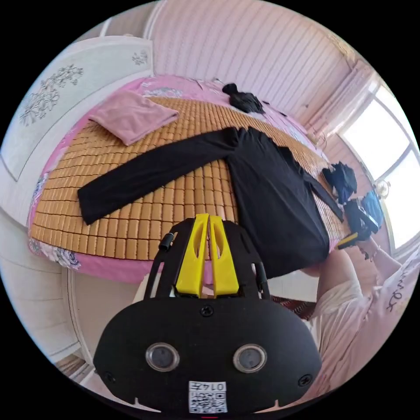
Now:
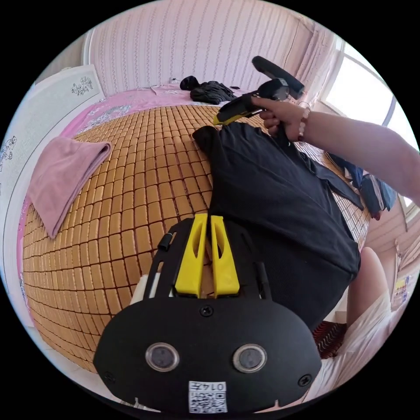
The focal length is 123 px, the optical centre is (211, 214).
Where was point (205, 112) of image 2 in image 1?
[238, 117]
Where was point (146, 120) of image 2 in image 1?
[198, 109]
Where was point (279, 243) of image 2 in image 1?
[264, 188]
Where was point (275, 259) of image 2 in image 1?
[260, 194]
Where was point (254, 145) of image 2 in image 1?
[264, 146]
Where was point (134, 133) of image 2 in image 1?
[191, 114]
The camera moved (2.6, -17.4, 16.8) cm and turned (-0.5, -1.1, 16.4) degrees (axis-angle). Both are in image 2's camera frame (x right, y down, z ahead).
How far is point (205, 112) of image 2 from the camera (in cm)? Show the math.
In image 1: (238, 117)
Lens distortion: too large to triangulate
Depth by eye ≈ 41.6 cm
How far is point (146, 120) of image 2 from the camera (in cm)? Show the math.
In image 1: (198, 109)
Lens distortion: too large to triangulate
Depth by eye ≈ 33.4 cm
